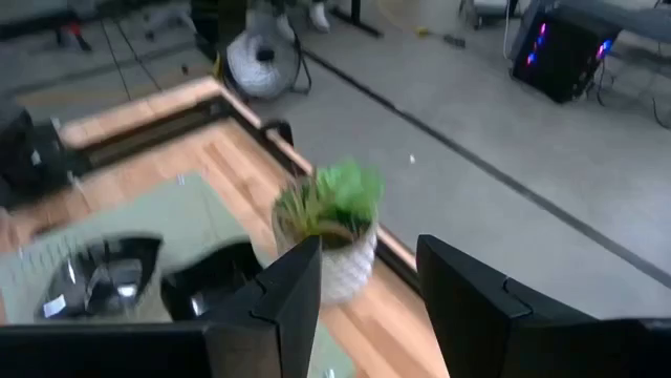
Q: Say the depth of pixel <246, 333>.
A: 4.5 cm.
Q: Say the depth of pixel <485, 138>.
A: 211.1 cm.
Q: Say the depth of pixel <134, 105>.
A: 75.6 cm.
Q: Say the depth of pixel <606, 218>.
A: 168.9 cm.
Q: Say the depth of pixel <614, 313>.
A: 135.8 cm.
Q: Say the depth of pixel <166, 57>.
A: 267.0 cm.
